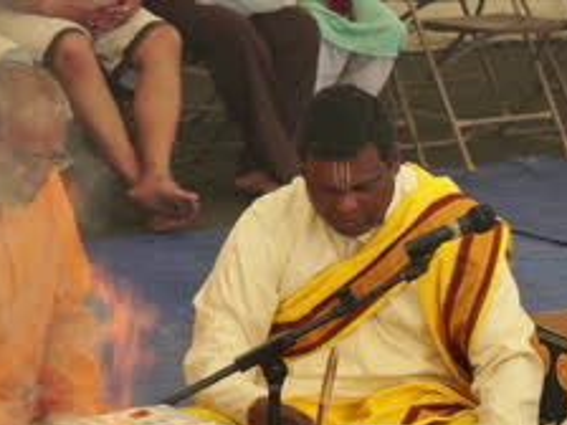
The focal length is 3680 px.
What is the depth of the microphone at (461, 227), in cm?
754.9
